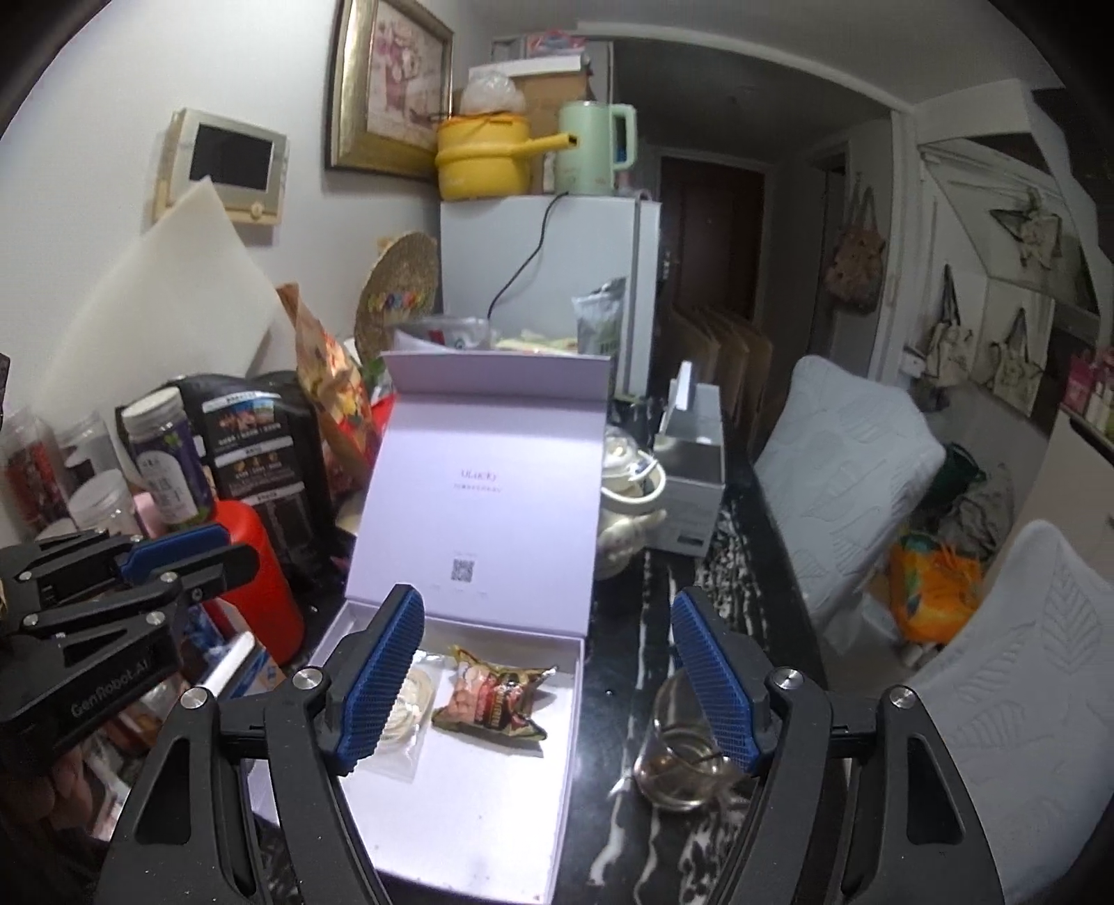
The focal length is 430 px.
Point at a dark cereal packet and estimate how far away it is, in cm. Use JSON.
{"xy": [493, 699], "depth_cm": 29.9}
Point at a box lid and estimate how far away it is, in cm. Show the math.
Pixel: (481, 510)
Opposite edges: (466, 621), (493, 352)
Size in pixels = sqrt((493 - 466)**2 + (621 - 352)**2) = 270 px
Physical size ~ 24.5 cm
Distance from the camera = focal length * physical size / size in pixels = 430 * 24.5 / 270 = 39.0 cm
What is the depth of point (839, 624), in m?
1.20
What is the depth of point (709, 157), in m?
2.71
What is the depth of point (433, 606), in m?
0.35
